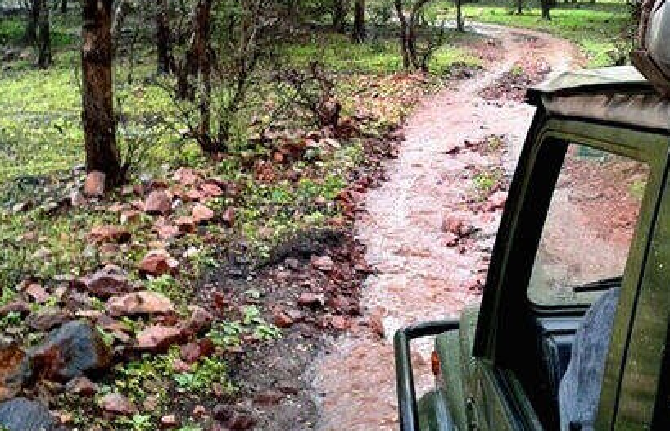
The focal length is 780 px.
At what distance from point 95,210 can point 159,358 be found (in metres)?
3.15

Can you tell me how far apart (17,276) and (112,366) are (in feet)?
5.36

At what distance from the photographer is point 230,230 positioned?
7.48 m

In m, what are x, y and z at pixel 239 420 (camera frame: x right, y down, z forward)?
(-0.53, 1.17, 4.60)

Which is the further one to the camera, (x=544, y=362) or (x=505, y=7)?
(x=505, y=7)

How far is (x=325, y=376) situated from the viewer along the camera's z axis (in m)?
5.43

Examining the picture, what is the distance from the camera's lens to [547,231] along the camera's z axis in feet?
6.52

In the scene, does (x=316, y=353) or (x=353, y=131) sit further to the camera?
(x=353, y=131)

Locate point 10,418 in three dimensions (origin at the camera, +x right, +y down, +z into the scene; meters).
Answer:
(-1.55, 0.97, 4.01)

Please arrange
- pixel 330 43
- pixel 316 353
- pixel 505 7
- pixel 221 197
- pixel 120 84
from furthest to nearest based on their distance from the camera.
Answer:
pixel 505 7
pixel 330 43
pixel 120 84
pixel 221 197
pixel 316 353

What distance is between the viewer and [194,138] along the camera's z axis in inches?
391

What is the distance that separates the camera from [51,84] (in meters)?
20.2

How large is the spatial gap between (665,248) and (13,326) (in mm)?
4797

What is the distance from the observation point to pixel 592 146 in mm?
1528

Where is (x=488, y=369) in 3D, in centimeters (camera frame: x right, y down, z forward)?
(42, 42, 210)

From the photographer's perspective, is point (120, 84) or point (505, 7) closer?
point (120, 84)

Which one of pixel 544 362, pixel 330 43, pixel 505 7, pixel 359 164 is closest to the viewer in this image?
pixel 544 362

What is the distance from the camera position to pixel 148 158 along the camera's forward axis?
9775 millimetres

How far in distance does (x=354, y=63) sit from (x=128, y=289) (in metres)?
17.6

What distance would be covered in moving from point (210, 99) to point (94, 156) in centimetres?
171

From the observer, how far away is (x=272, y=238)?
24.3 feet

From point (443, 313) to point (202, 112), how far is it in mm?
4500

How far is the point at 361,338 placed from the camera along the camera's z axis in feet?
19.8
